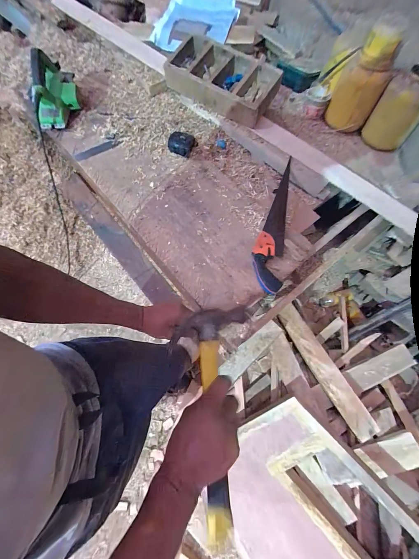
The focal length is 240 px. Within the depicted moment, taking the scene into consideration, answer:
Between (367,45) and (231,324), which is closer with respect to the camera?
(231,324)

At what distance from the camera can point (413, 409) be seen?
34.87 inches

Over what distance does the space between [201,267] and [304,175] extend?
49.2cm

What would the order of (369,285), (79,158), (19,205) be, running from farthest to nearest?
1. (19,205)
2. (369,285)
3. (79,158)

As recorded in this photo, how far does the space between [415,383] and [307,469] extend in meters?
0.613

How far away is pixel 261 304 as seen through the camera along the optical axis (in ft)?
2.002

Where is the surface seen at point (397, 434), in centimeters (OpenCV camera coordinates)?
(61.4, 50.6, 77.3)

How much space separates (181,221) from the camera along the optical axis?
2.212 feet

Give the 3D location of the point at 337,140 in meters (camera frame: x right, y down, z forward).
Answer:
(0.486, -0.528, 0.899)

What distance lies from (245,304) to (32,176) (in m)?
1.258

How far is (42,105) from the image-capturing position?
0.793m

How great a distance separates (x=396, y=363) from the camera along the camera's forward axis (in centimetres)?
88.0

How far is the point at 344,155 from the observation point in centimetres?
89.6

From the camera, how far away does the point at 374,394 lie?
0.906 meters

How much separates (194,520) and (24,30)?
2908mm

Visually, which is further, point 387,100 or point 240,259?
point 387,100

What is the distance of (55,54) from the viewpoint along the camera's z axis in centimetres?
104.7

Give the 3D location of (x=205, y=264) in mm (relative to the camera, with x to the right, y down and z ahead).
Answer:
(-10, -41, 631)

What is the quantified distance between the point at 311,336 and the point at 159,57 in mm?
1236

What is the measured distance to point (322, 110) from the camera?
0.913 meters

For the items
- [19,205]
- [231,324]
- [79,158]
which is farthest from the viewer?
[19,205]

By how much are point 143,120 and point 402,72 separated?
0.866m
